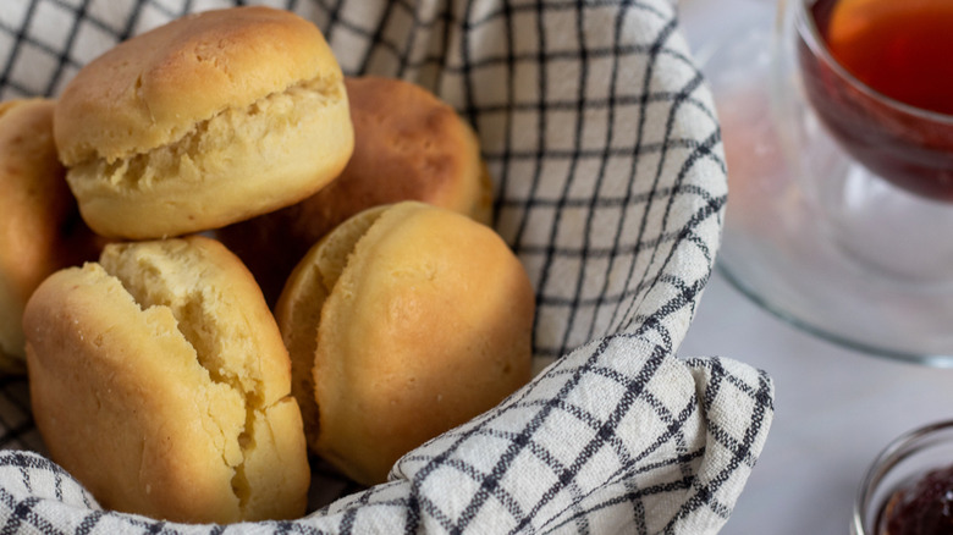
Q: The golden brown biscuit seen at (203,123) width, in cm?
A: 6.2 cm
